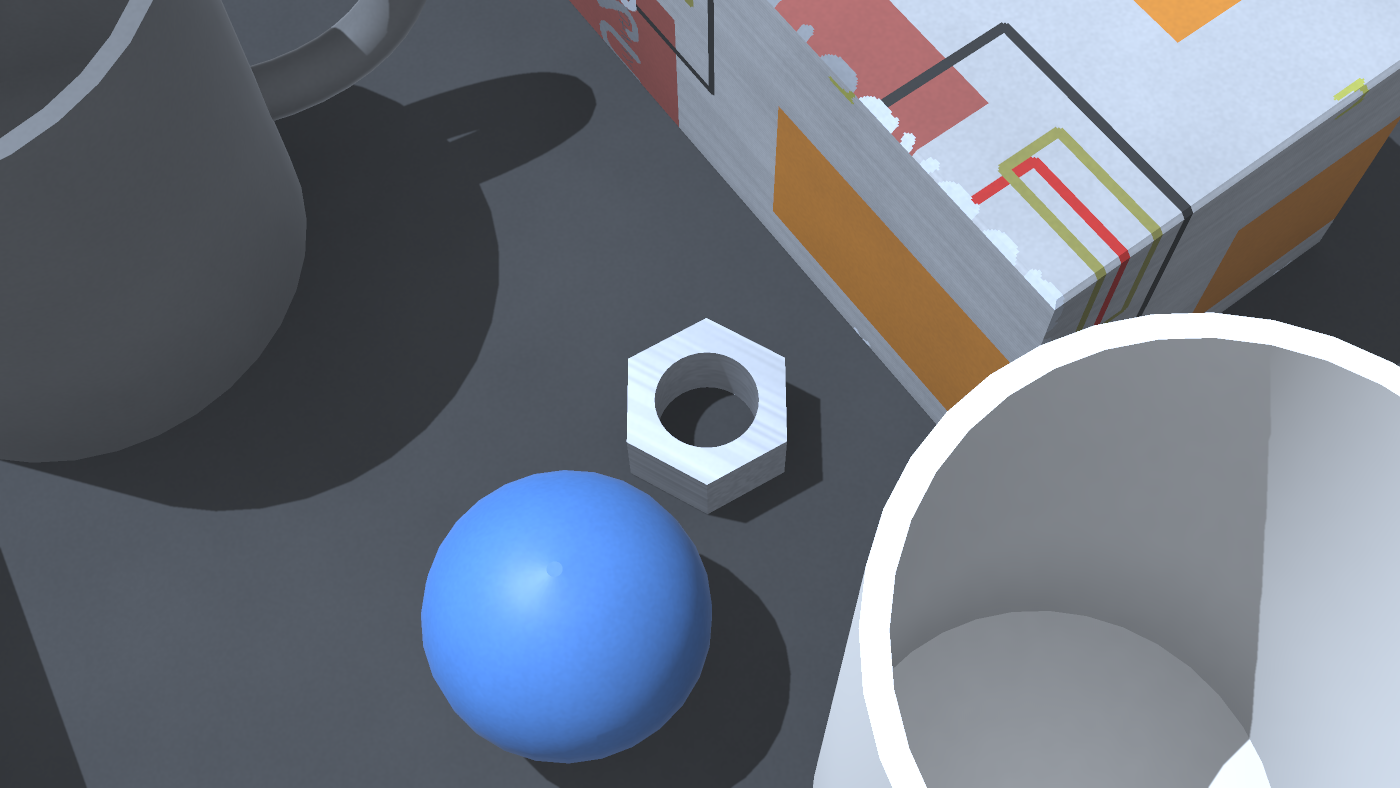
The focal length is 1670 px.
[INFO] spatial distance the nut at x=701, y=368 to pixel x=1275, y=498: 10.4 centimeters.
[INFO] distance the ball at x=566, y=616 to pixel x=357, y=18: 11.7 centimeters.
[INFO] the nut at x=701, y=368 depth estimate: 27.9 centimeters.
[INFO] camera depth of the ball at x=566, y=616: 22.6 centimeters.
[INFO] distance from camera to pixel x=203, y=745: 26.1 centimeters.
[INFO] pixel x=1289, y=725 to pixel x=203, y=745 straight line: 16.4 centimeters.
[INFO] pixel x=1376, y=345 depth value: 28.7 centimeters.
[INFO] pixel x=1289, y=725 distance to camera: 24.0 centimeters.
